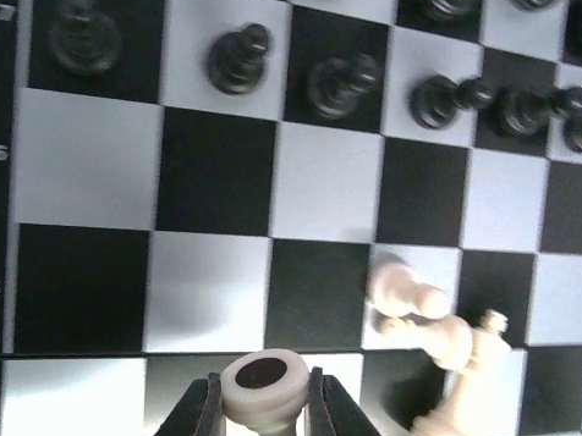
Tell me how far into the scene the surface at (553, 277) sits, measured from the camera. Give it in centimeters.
Close to 16.8 centimeters.

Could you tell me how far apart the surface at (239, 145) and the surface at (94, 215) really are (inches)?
roughly 1.6 inches

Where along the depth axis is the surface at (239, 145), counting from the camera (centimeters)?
Estimated at 12.7 centimeters.

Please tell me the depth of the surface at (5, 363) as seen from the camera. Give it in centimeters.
About 11.0 centimeters from the camera.

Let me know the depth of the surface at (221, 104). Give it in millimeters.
Close to 125 millimeters.

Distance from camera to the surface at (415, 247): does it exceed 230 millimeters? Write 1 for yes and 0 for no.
0

